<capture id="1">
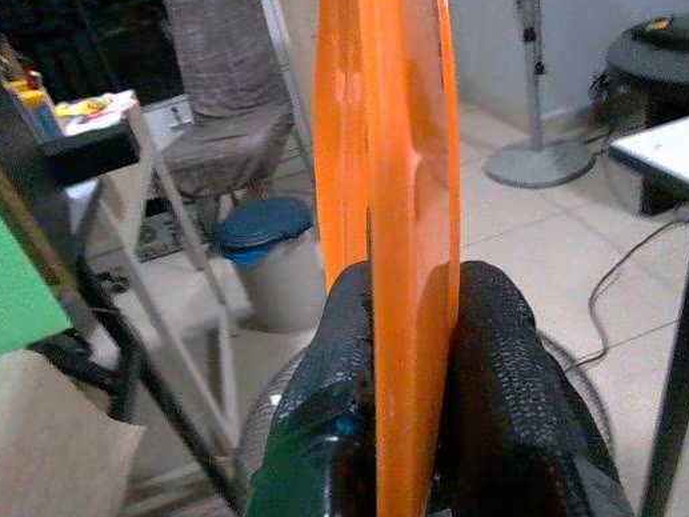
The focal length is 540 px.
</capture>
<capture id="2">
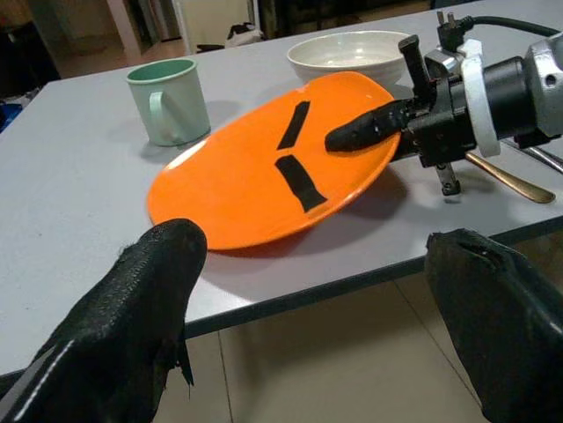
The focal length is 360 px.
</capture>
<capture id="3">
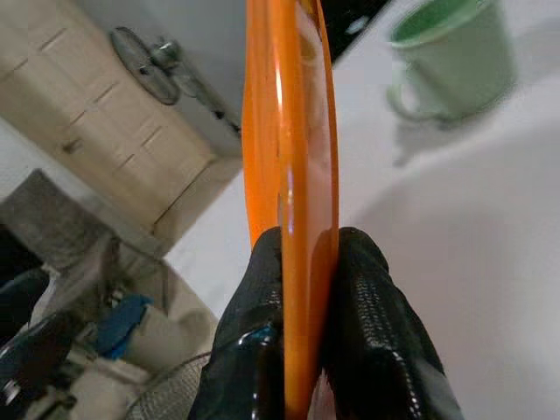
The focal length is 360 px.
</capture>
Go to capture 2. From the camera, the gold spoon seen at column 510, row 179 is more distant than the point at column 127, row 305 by 23.4 cm.
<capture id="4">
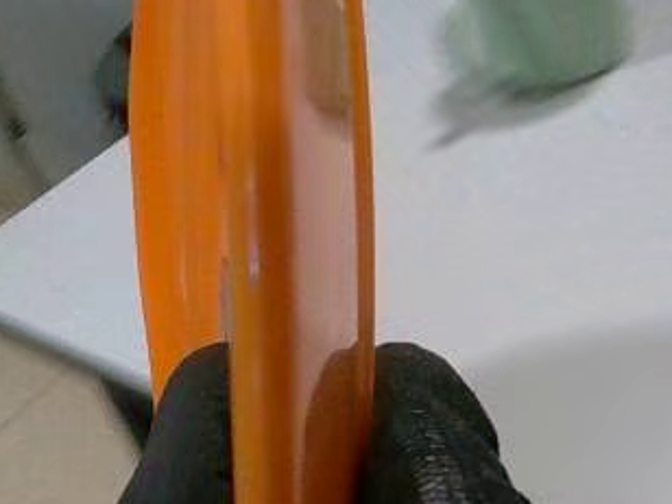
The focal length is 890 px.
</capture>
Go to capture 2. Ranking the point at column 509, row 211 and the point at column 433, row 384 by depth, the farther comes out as the point at column 433, row 384.
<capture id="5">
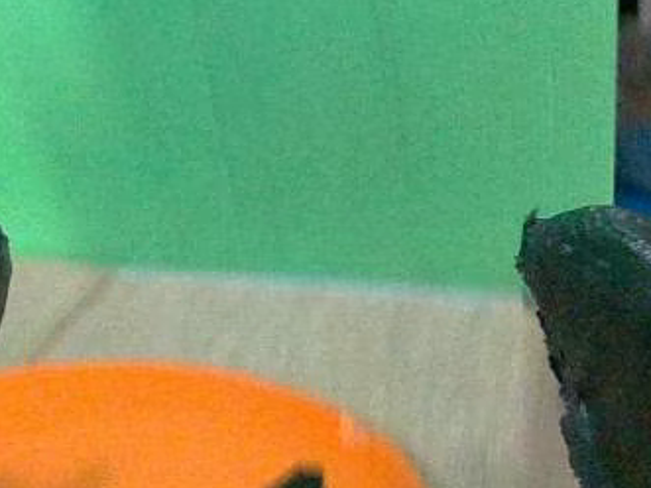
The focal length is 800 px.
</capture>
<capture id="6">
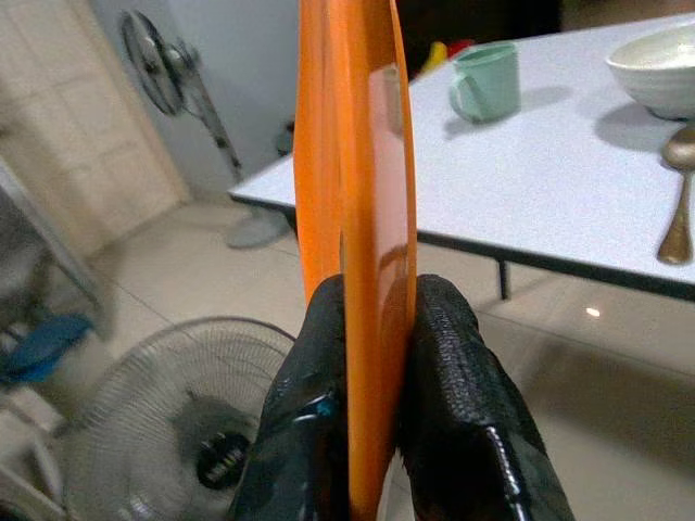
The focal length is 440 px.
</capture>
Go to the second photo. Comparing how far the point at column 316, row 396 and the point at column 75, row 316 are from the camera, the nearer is the point at column 75, row 316.
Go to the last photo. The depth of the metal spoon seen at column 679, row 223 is 29.8 cm.
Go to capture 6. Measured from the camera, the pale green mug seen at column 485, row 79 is 53.7 cm away.
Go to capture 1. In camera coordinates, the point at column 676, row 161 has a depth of 40.4 cm.
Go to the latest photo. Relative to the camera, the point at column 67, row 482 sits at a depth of 61.6 cm.
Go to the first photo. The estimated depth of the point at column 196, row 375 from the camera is 93.3 cm.
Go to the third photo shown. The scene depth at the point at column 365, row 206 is 29.7 cm.
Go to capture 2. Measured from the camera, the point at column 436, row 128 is 22.8 cm away.
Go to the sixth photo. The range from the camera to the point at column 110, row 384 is 65.1 cm.
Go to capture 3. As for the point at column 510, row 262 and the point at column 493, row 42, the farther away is the point at column 493, row 42.
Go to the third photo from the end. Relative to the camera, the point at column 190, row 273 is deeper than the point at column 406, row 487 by 10.4 cm.
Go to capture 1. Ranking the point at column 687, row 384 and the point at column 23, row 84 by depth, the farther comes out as the point at column 23, row 84.
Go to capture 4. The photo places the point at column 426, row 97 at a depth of 50.5 cm.
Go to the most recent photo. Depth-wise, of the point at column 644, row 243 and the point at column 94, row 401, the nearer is the point at column 644, row 243.
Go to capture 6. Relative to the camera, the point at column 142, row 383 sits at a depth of 68.6 cm.
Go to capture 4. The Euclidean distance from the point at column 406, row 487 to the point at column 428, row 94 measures 45.4 cm.
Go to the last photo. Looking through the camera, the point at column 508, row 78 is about 54.5 cm away.
